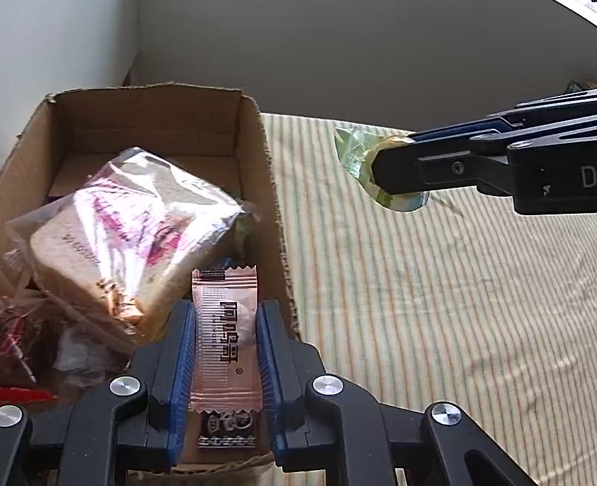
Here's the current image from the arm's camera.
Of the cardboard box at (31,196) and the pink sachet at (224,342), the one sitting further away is the cardboard box.
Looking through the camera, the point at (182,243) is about 217 millimeters away.
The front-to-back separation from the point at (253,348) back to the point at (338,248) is 206 millimeters.
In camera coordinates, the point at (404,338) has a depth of 277 millimeters.
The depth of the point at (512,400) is 258 millimeters.
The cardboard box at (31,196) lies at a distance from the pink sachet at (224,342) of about 253 millimeters.
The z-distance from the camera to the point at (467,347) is 282 millimeters.
